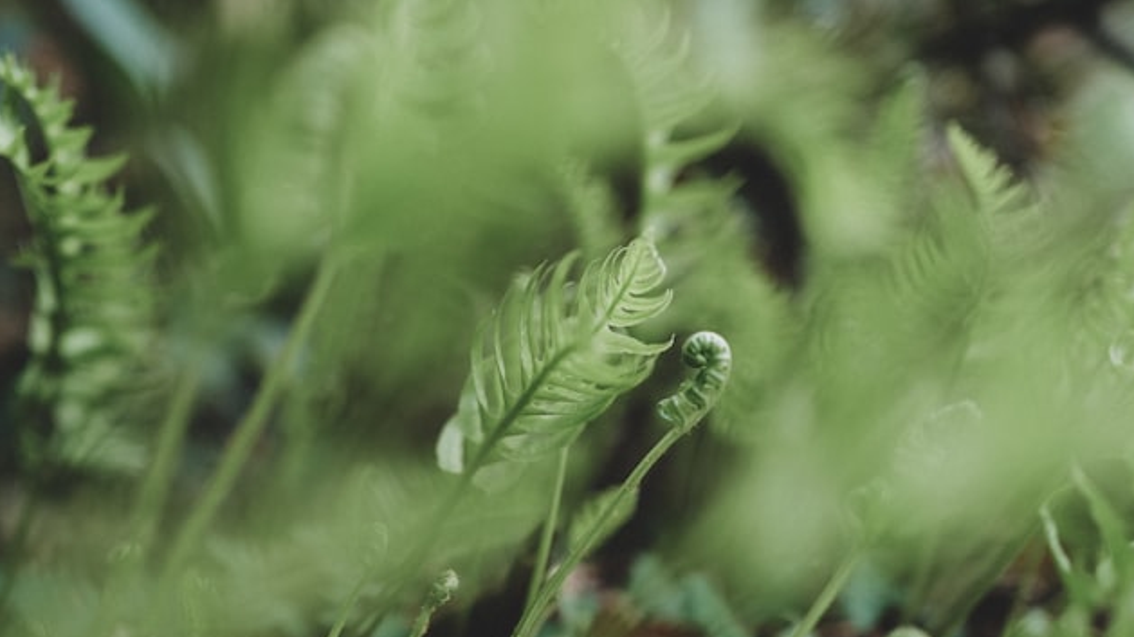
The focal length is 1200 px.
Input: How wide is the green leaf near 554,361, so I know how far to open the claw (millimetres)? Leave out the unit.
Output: 30
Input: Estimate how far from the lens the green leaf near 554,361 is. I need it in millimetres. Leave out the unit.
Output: 246
